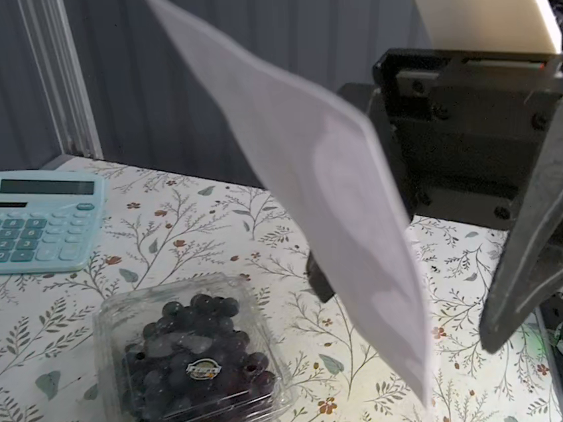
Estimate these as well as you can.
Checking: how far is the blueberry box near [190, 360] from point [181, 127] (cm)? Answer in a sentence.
The segment joining the blueberry box near [190, 360] and point [181, 127] has a length of 50.5 centimetres.
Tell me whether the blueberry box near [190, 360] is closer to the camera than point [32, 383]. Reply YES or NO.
YES
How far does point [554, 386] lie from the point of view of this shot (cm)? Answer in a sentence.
From where the picture was taken, point [554, 386] is about 42.2 centimetres away.
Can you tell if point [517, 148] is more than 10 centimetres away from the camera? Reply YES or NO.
YES
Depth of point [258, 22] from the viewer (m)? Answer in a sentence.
Point [258, 22] has a depth from the camera of 0.720 metres.
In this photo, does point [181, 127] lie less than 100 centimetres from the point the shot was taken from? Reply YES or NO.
YES
